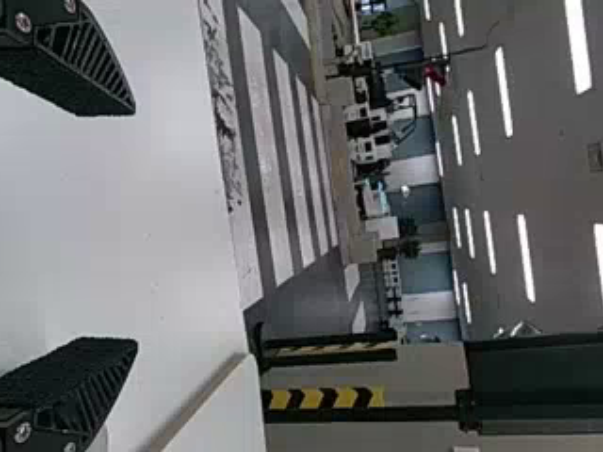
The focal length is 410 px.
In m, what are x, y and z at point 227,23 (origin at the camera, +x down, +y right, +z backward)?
(-1.443, -0.532, -2.872)

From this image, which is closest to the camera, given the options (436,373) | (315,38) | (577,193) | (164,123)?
(164,123)

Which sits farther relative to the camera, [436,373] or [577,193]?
[577,193]

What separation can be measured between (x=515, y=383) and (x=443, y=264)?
1078.3 centimetres

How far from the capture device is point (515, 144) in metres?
5.780

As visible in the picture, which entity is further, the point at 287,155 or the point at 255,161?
the point at 287,155

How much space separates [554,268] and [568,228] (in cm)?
73.2

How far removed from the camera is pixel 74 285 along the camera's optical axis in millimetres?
323

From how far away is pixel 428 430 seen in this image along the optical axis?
214.6cm

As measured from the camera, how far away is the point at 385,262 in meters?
12.033

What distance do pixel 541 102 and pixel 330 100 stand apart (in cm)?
304.1

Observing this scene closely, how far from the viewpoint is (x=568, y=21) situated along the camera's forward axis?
3671 mm

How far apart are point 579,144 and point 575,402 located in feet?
10.972

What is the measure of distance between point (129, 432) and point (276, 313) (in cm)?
280.1

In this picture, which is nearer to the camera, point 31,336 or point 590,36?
point 31,336

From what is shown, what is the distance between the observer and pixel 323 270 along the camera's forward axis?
5.017m

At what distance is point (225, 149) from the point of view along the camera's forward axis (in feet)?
8.404

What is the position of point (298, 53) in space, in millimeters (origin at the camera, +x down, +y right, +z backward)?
(-2270, -44, -5360)

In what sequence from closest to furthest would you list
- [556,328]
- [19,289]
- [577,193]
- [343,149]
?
[19,289], [577,193], [556,328], [343,149]

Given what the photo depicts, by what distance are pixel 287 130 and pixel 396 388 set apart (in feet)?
9.158

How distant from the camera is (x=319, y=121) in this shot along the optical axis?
6.192 m

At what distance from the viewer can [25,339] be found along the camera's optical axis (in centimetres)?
27.5

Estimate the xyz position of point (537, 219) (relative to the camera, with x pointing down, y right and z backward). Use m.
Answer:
(-0.086, 3.005, -5.312)
